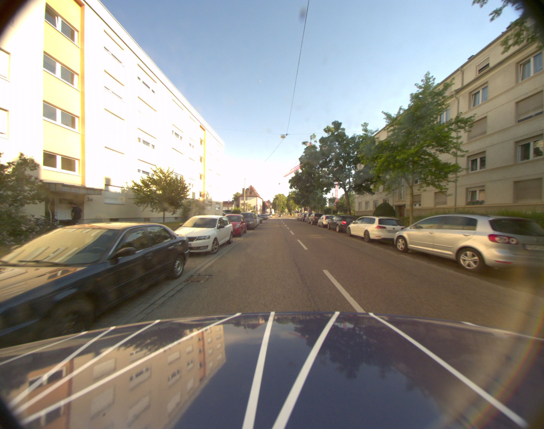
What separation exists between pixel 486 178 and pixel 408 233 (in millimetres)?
16576

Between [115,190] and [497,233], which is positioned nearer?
[497,233]

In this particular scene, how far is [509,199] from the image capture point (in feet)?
48.8

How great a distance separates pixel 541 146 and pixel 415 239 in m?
15.6

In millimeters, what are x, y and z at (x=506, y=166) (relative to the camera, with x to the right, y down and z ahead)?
(18373, -3963, 15047)

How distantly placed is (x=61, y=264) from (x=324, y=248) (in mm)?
7798

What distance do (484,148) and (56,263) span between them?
26.8m

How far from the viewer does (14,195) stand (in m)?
8.10

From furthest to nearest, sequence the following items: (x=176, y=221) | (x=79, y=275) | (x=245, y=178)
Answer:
(x=245, y=178) → (x=176, y=221) → (x=79, y=275)

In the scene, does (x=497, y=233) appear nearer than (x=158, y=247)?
No

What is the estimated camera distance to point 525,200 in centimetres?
1405

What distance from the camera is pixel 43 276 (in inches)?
96.6

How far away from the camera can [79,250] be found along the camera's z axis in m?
3.63

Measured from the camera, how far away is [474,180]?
17518mm

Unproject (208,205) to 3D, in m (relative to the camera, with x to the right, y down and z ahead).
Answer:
(-9.89, -1.70, 29.43)

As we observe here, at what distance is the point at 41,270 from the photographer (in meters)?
3.11

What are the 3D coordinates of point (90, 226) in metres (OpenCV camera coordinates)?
(-12.35, 0.67, 12.92)

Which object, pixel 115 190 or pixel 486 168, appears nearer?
pixel 115 190

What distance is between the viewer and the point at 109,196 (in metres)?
14.4

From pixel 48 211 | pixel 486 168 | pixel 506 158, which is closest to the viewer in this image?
pixel 48 211

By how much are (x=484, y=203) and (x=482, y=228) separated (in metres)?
17.6

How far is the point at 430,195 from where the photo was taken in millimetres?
22353

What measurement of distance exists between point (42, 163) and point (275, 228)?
16376 millimetres
